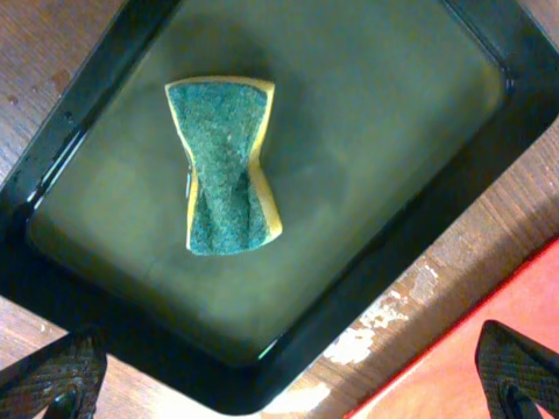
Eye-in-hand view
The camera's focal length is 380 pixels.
From the hand's current position, the sponge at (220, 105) is to the left.
Measured along the approach axis, the fingertips are short of the sponge by 111 mm.
